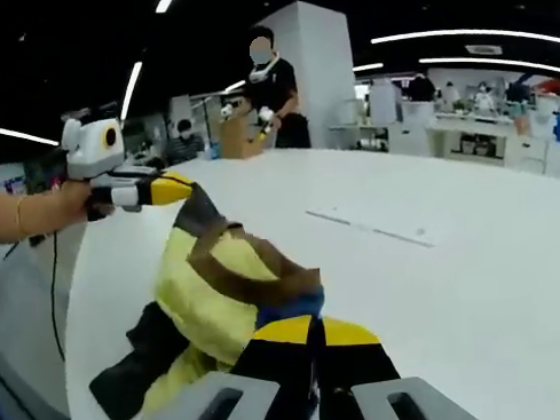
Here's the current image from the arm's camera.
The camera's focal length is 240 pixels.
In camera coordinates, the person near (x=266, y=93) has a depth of 1552 mm.
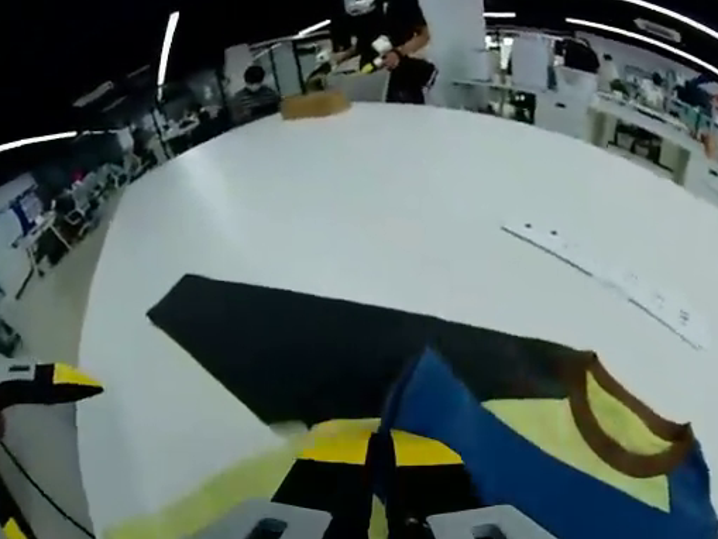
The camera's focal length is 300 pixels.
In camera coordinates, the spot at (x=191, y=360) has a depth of 254 mm.
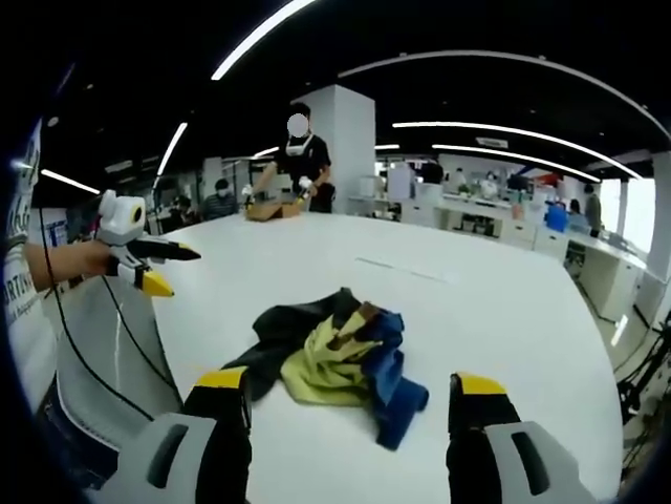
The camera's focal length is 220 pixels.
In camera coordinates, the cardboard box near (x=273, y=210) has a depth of 1370 mm.
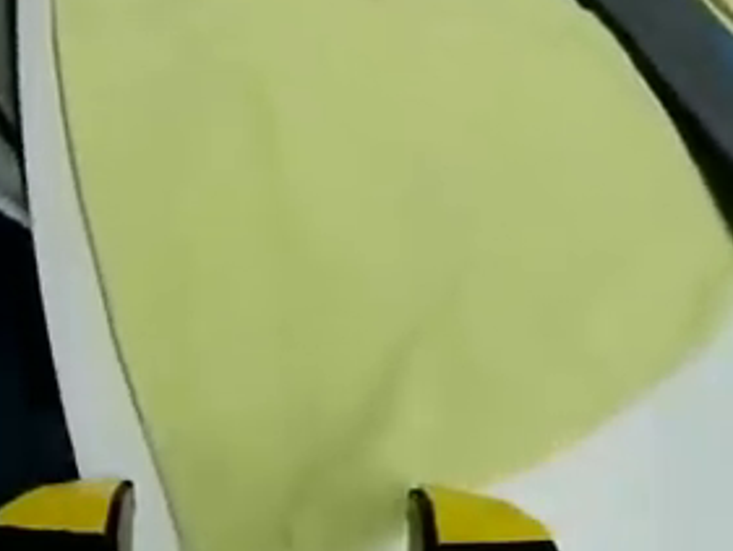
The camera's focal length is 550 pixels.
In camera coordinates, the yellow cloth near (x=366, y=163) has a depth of 177 mm.
